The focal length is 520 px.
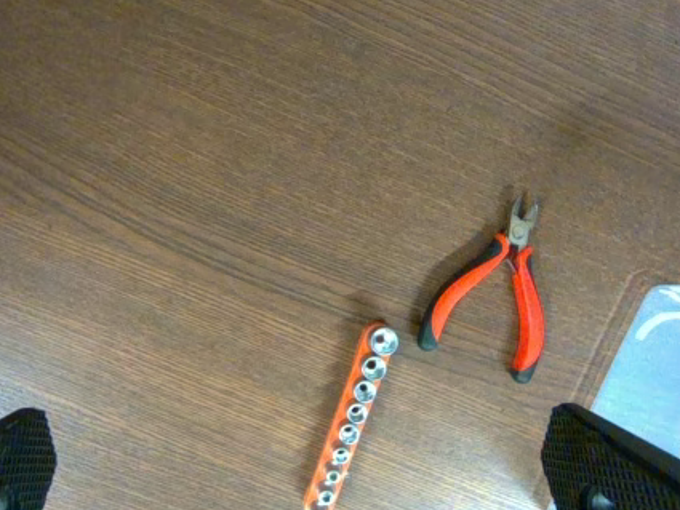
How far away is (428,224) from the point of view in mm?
323

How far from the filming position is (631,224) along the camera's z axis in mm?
338

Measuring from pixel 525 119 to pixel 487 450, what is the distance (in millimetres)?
206

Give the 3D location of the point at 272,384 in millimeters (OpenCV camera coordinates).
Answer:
(-41, 78, 311)

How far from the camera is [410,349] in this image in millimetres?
321

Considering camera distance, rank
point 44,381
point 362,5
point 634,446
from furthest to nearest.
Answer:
1. point 362,5
2. point 44,381
3. point 634,446

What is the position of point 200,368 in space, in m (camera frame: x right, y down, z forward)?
(-0.084, 0.068, 0.306)

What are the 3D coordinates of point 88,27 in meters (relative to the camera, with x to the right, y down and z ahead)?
(-0.152, -0.138, 0.302)

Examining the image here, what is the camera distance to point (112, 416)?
0.983 feet

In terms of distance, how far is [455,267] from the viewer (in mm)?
325

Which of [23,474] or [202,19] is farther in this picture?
[202,19]

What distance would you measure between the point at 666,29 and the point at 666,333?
0.635 ft

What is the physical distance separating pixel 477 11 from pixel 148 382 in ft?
1.002

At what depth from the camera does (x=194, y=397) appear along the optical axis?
30.5 centimetres

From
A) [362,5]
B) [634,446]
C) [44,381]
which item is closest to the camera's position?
[634,446]

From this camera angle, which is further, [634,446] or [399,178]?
[399,178]

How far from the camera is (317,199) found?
31.6 cm

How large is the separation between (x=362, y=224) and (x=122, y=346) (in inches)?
6.35

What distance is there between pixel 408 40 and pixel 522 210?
12.7 cm

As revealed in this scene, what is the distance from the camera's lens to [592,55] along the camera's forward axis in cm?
33.8

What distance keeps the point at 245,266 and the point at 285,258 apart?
0.025 m

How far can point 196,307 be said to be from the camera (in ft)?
1.005

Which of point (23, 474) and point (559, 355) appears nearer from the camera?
point (23, 474)
